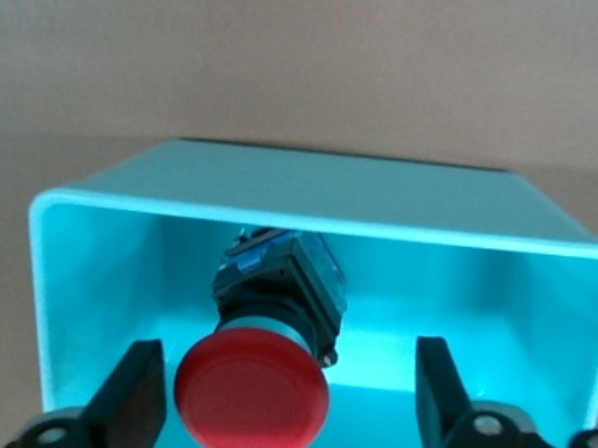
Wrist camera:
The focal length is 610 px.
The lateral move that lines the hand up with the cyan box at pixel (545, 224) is 6.5 centimeters to the right.
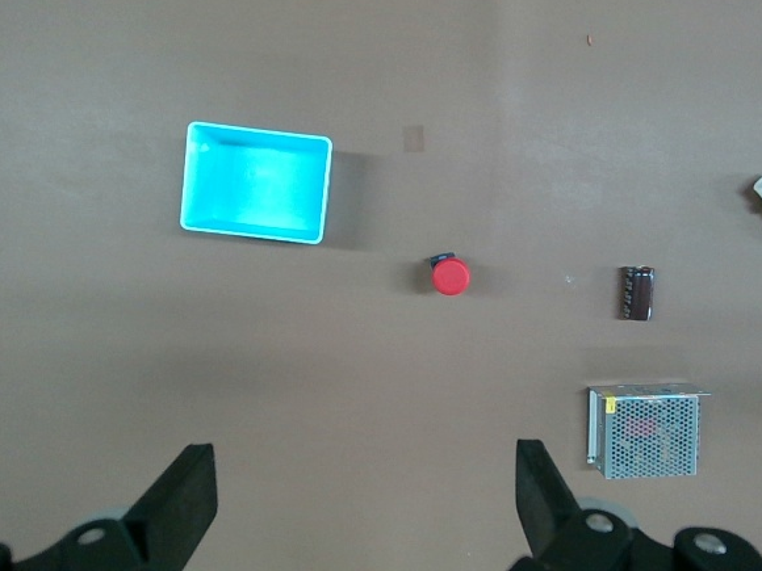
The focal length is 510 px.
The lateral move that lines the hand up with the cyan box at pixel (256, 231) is 14.5 centimeters to the left.
